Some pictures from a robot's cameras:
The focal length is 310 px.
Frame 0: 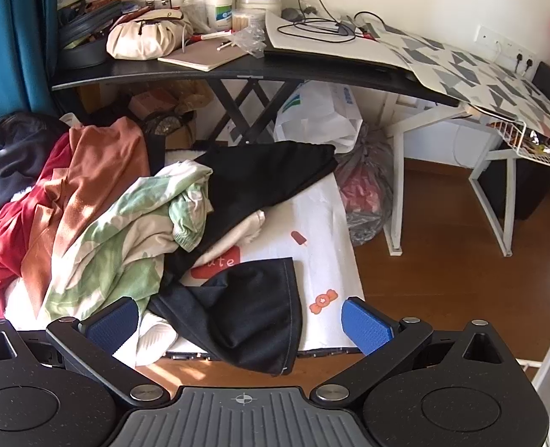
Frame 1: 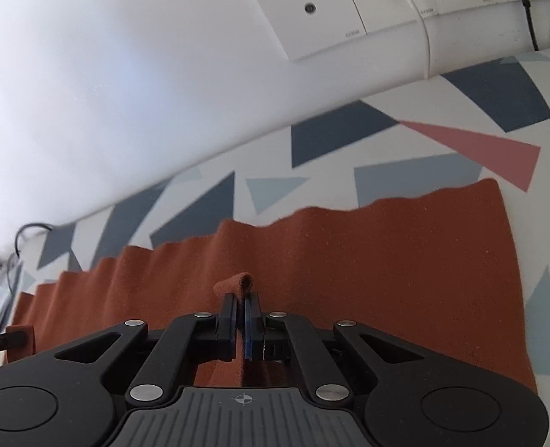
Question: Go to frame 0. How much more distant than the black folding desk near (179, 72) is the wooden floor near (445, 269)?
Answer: The wooden floor near (445, 269) is farther by 62.7 centimetres.

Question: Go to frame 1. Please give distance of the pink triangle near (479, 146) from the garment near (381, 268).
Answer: ~13.5 centimetres

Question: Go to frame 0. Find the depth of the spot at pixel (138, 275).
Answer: It's about 50.4 centimetres away.

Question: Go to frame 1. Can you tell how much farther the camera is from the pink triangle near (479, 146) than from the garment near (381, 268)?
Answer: The gap is 3.1 centimetres.

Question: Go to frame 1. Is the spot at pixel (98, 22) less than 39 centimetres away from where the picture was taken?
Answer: yes

